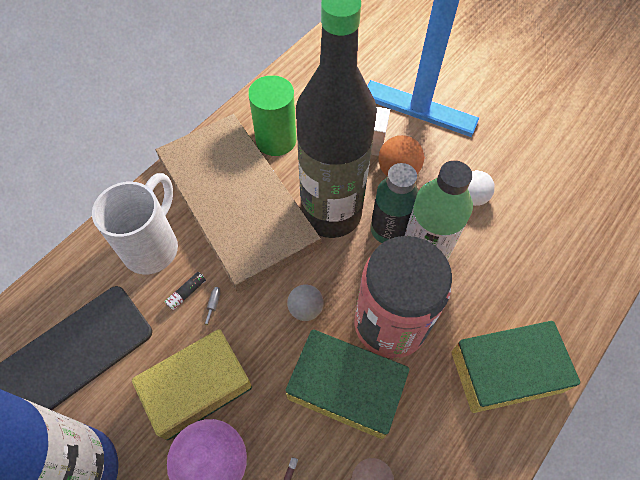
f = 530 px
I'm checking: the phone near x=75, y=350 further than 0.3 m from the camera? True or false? true
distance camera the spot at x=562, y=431 around 1.185 m
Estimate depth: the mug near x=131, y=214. around 0.616 m
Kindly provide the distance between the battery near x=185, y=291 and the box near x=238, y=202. around 0.123 m
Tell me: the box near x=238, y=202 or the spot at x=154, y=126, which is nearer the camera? the box near x=238, y=202
